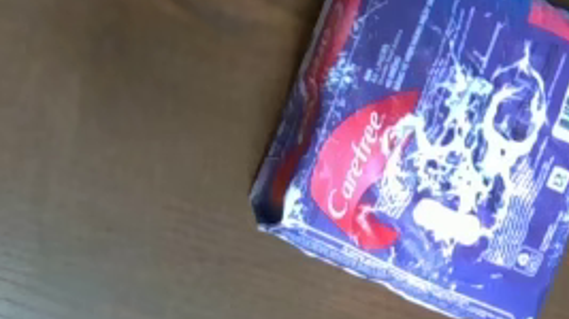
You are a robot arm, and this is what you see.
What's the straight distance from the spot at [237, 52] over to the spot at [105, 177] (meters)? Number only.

0.081

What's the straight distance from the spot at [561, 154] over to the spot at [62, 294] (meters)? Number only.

0.213

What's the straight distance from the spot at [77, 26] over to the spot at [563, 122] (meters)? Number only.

0.201

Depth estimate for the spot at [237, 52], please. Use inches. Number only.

12.4

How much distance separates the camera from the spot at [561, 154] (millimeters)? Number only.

294

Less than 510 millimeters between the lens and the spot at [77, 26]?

Yes.

